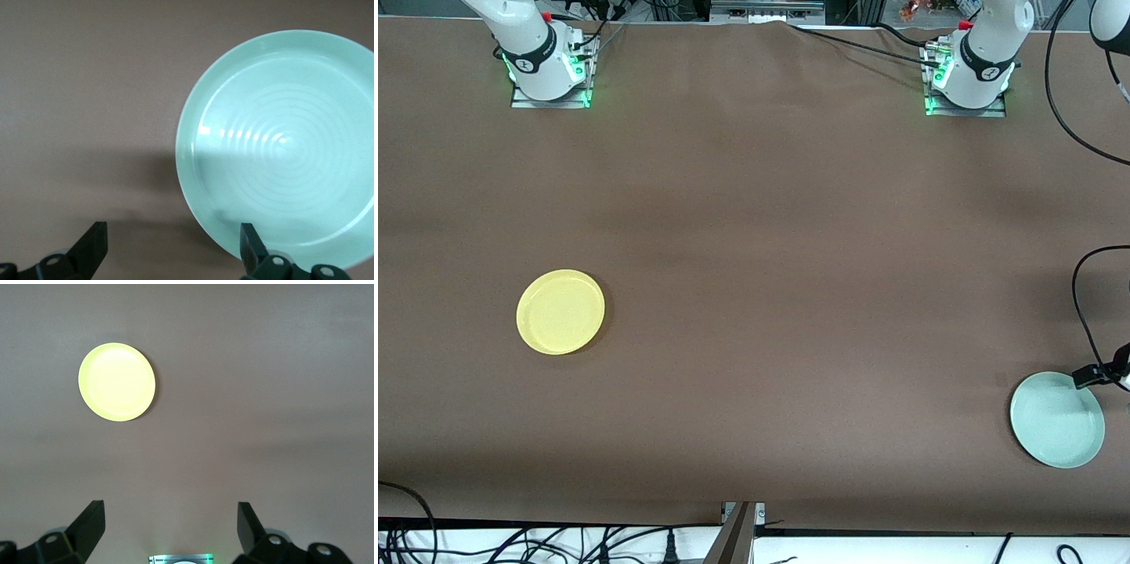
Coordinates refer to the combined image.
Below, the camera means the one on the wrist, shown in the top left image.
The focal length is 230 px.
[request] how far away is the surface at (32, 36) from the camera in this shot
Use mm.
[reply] Estimated at 199 millimetres.
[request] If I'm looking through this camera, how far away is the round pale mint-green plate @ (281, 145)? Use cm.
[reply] Approximately 18.6 centimetres.
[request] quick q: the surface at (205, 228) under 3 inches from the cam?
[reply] nope
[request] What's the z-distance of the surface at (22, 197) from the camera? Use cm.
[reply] It's 19.7 centimetres away.
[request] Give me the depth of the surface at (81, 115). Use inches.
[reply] Roughly 7.7 inches.
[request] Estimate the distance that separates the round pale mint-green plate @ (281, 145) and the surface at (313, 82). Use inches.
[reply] Around 2.3 inches.
